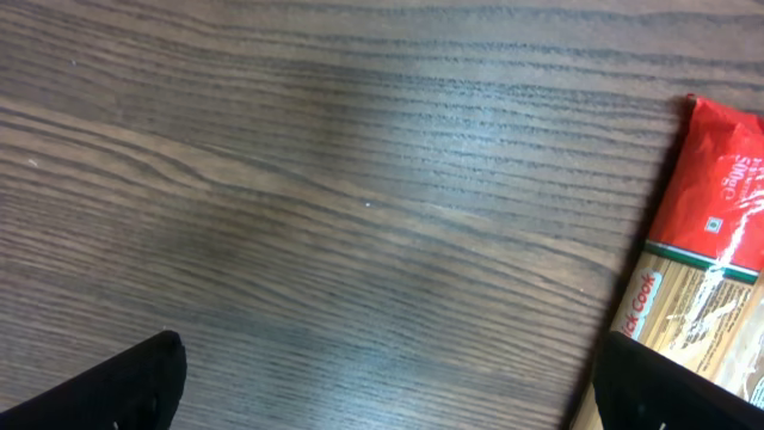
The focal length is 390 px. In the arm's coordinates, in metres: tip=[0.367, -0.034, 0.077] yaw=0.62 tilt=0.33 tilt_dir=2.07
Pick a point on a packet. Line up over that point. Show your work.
Packet: pixel (690, 311)
Where the gripper would land: (374, 265)
Error right in the image ≈ 0.137 m
Error up in the image ≈ -0.014 m
Image right, in the arm's axes = (cos(yaw), sin(yaw)) = (cos(0.62), sin(0.62)) = (0.814, 0.581)
Image up, in the arm's axes = (-sin(yaw), cos(yaw)) = (-0.581, 0.814)
Move = error right × image right + error up × image up = 0.137 × (0.814, 0.581) + (-0.014) × (-0.581, 0.814) = (0.120, 0.068) m
Target = tip + move = (0.367, -0.034) + (0.120, 0.068) = (0.487, 0.034) m
Distance to move = √(0.120² + 0.068²) = 0.138 m
Lined up to begin with (within 0.02 m)? 0.138 ≥ 0.02, so no
